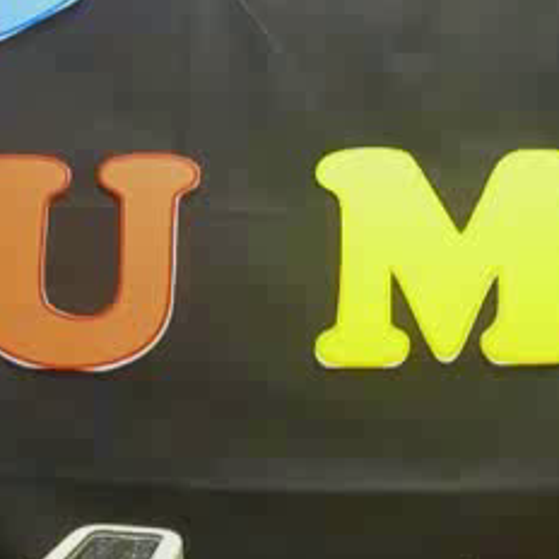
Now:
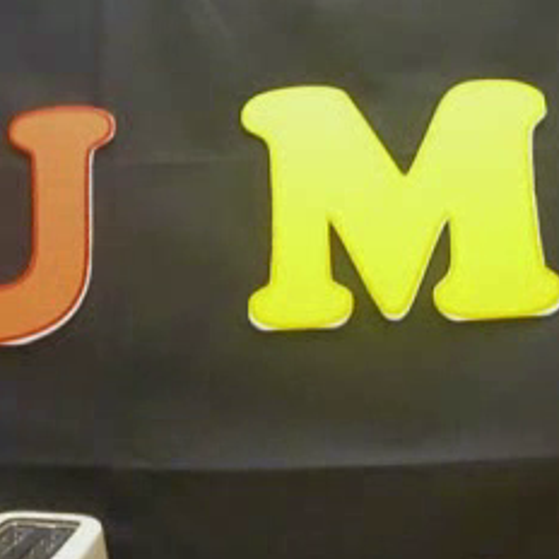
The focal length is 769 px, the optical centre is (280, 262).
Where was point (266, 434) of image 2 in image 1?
[326, 460]
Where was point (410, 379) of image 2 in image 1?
[458, 415]
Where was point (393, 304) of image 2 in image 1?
[445, 348]
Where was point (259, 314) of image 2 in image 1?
[324, 353]
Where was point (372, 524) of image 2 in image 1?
[415, 542]
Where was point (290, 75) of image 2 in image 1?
[362, 136]
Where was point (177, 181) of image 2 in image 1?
[255, 228]
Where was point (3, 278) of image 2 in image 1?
[88, 309]
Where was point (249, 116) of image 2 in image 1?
[323, 172]
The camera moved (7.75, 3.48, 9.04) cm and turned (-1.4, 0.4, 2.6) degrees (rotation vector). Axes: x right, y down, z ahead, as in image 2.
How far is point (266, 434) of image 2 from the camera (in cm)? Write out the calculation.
Same point in image 1: (326, 460)
Lens distortion: too large to triangulate
Estimated depth ≈ 82.2 cm
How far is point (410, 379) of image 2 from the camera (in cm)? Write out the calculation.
Same point in image 1: (458, 415)
Lens distortion: too large to triangulate
Estimated depth ≈ 82.0 cm
